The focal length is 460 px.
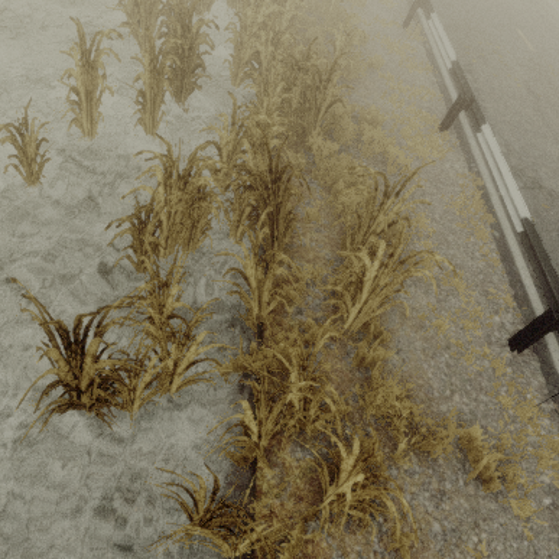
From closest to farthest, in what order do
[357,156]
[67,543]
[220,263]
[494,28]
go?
[67,543] → [220,263] → [357,156] → [494,28]

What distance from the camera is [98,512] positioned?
14.3 feet

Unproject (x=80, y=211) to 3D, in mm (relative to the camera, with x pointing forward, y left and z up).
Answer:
(6101, 2659, 932)

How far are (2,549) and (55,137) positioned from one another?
17.1 ft

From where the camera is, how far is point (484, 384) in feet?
19.5

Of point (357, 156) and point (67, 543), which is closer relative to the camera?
point (67, 543)

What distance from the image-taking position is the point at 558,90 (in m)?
12.0

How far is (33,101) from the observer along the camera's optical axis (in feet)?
23.2

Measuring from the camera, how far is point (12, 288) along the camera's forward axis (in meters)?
5.27

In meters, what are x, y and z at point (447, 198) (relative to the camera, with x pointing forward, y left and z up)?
(8.08, -2.97, 1.47)

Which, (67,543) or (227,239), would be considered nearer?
(67,543)

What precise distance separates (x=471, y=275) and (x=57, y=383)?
19.1ft

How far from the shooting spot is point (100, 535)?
426 cm

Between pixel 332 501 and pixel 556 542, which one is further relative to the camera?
pixel 556 542

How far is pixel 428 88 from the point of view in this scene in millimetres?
10335

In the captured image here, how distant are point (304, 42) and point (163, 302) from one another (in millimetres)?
8331

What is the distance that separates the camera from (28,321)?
5.11 metres

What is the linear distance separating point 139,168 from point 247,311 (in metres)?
2.86

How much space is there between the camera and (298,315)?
5840 mm

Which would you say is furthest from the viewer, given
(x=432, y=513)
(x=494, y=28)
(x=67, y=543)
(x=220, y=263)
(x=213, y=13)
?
(x=494, y=28)

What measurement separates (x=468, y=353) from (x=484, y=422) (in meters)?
0.90

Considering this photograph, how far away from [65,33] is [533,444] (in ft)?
32.8

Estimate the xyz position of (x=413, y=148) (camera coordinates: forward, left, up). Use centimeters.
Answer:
(854, -254, 252)
